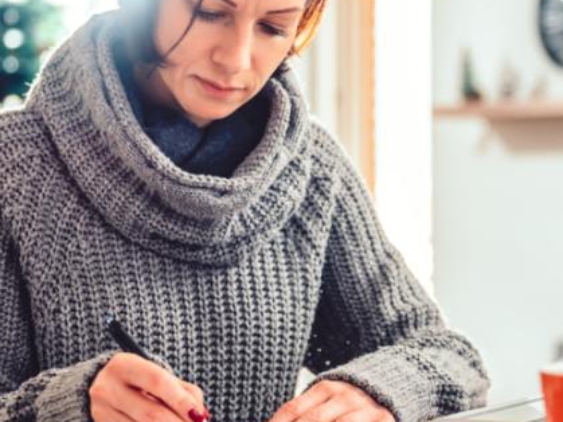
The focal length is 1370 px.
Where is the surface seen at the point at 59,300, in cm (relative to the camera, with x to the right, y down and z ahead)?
(-23, 9, 146)

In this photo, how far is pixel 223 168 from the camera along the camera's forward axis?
1580 mm

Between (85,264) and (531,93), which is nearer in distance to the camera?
(85,264)

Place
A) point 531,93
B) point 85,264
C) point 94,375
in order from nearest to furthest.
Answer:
point 94,375, point 85,264, point 531,93

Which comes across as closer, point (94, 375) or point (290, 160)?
point (94, 375)

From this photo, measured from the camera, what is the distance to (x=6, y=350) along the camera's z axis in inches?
56.1

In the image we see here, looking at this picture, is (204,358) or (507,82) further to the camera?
(507,82)

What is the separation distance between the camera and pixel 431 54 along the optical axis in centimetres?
489

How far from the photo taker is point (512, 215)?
4.60m

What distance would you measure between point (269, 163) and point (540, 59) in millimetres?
3102

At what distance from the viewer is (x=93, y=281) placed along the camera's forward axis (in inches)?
58.1

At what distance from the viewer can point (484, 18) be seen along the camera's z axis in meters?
4.65

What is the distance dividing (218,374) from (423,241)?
3678mm

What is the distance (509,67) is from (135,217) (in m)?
3.26

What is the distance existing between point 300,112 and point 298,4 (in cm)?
15

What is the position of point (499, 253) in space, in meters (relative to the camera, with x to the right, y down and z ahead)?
(0.74, 0.14, 4.64)

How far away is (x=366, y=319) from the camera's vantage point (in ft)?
5.36

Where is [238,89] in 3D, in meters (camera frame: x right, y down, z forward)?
(-0.05, -0.13, 1.49)

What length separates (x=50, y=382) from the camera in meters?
1.25

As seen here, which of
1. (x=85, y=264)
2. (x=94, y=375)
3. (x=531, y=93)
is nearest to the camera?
(x=94, y=375)

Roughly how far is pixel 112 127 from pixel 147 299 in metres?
0.20

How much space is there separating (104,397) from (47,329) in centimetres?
32

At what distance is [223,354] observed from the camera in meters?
1.54
